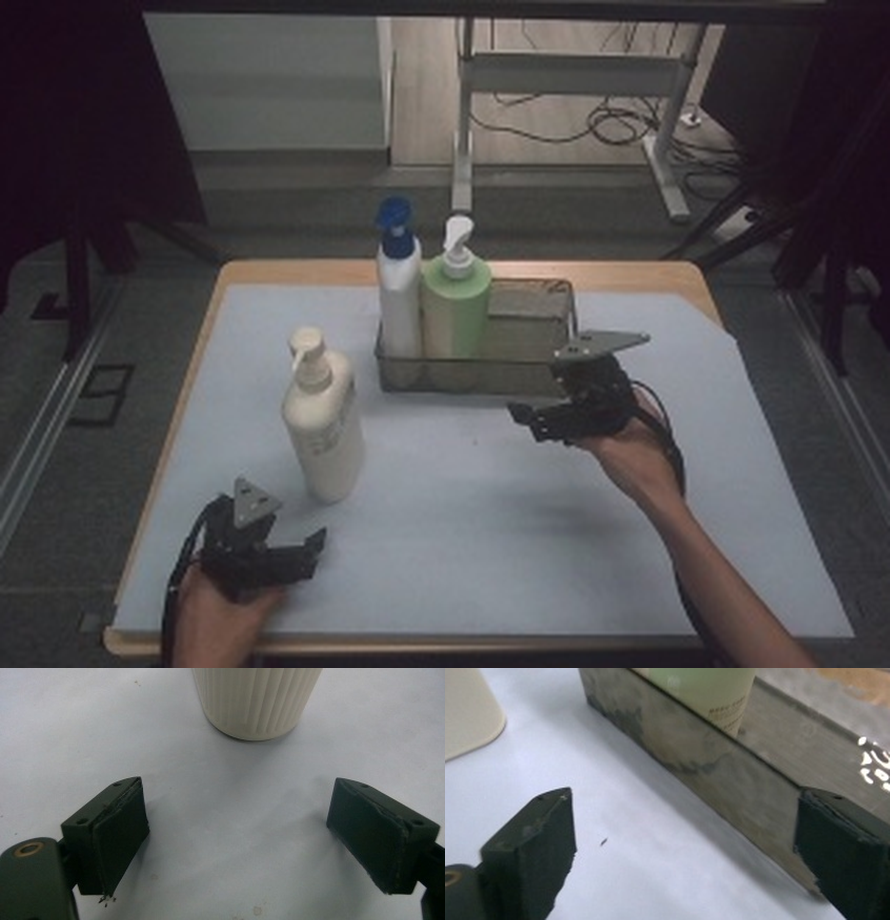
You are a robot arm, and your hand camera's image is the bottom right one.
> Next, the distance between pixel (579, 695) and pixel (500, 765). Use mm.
~99 mm
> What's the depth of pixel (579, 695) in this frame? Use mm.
It's about 289 mm away.
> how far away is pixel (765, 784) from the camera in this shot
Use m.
It's roughly 0.161 m from the lens.
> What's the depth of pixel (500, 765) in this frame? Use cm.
Around 24.4 cm.
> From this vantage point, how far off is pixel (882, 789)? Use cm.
23.7 cm.
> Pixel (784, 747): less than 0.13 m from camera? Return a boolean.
False
